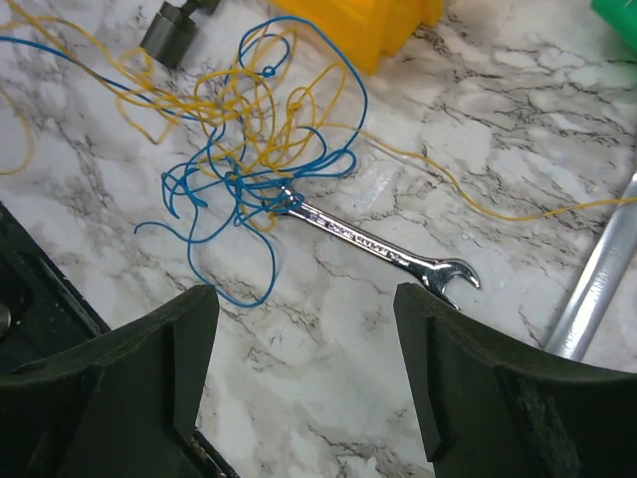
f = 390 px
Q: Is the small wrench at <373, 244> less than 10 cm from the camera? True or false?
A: False.
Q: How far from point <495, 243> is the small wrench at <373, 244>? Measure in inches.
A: Approx. 2.8 in.
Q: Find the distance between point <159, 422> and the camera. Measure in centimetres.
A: Approx. 9.6 cm.
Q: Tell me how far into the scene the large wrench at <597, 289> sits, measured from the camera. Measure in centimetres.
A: Approx. 20.0 cm.
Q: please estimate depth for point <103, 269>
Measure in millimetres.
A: Approx. 314 mm.
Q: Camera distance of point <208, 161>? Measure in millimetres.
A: Approx. 292 mm.
